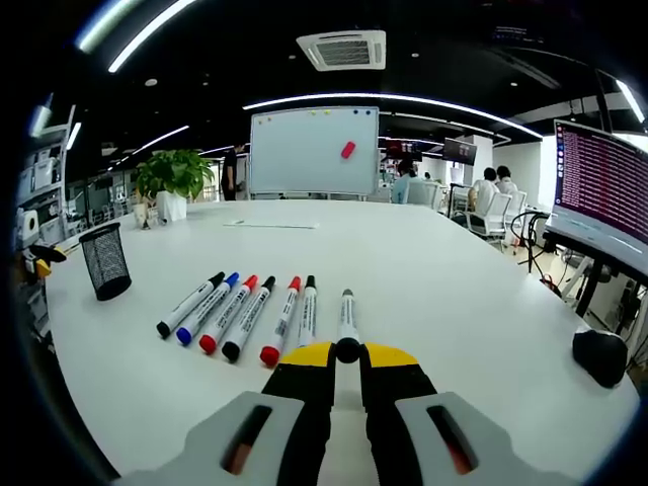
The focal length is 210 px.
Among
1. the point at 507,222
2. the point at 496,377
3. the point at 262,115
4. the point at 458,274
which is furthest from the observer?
the point at 507,222

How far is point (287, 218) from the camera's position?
0.656 m

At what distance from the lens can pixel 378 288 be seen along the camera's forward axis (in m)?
0.260

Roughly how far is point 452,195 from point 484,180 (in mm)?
674

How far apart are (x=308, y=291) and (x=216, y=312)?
105 millimetres

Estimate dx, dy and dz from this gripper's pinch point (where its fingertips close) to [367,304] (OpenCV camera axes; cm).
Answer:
(1.8, 0.7, 9.9)

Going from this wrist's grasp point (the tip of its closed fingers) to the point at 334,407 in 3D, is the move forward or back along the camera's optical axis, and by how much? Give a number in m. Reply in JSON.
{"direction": "back", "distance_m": 0.020}

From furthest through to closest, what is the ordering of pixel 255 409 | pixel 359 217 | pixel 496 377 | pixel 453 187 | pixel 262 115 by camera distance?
pixel 453 187
pixel 262 115
pixel 359 217
pixel 496 377
pixel 255 409

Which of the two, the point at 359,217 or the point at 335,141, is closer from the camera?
the point at 359,217

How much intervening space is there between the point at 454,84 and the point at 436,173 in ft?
9.802

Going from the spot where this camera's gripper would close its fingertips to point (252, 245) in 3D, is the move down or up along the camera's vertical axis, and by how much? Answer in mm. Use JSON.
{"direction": "up", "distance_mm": 58}

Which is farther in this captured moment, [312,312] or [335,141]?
[335,141]

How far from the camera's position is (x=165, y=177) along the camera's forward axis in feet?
1.833

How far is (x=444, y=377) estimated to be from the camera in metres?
0.125

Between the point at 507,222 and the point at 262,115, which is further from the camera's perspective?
the point at 507,222

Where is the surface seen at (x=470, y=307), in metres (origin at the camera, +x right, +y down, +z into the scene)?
(0.153, 0.071, 0.211)

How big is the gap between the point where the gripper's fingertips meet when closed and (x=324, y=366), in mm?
52

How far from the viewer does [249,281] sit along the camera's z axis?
0.789 feet

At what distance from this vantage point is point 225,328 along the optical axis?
0.164 meters

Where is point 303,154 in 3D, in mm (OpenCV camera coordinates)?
(-246, -616, 1310)

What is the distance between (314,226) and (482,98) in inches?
183.72

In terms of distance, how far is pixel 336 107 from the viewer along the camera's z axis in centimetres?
117.3

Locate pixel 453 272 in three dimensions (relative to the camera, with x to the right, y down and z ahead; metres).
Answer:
(0.177, 0.041, 0.301)

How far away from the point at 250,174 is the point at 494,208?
2843 mm

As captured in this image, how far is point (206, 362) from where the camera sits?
0.420ft

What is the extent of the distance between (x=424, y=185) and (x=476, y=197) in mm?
869

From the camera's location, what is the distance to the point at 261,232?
1.624 ft
